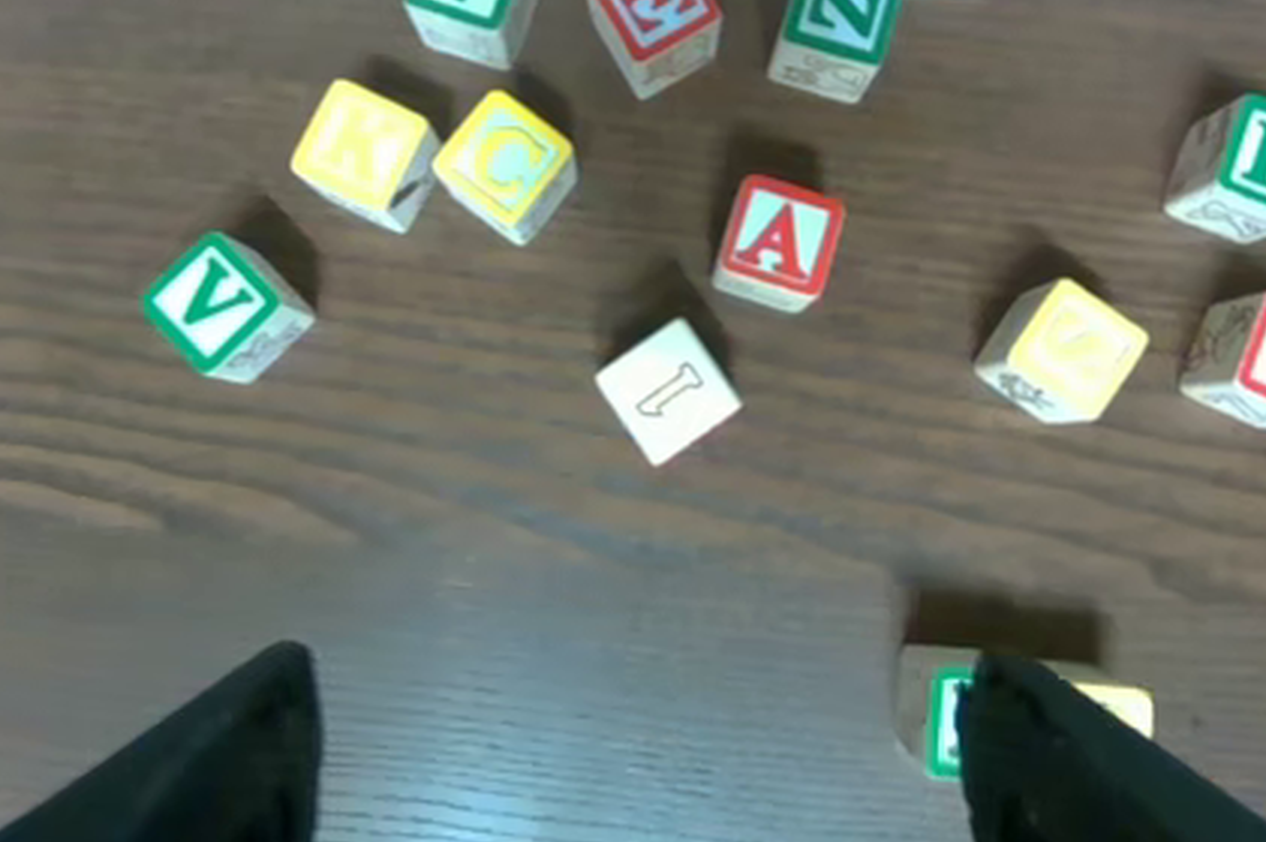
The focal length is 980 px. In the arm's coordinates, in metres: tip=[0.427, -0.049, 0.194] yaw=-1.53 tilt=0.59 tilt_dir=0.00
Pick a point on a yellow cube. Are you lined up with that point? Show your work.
Yellow cube: at (368, 145)
Where the gripper would land: (612, 555)
Offset right in the picture: about -0.070 m
Offset up in the picture: about 0.115 m
Picture right, in the arm's axes = (cos(yaw), sin(yaw)) = (cos(-1.53), sin(-1.53)) = (0.041, -0.999)
Picture up, in the arm's axes = (-sin(yaw), cos(yaw)) = (0.999, 0.041)
Move = offset right * picture right + offset up * picture up = -0.070 * (0.041, -0.999) + 0.115 * (0.999, 0.041) = (0.112, 0.075) m
Target = tip + move = (0.427, -0.049) + (0.112, 0.075) = (0.539, 0.026) m
Distance to move = sqrt(0.112^2 + 0.075^2) = 0.135 m
Lined up (within 0.02 m)? 0.135 >= 0.02, so no
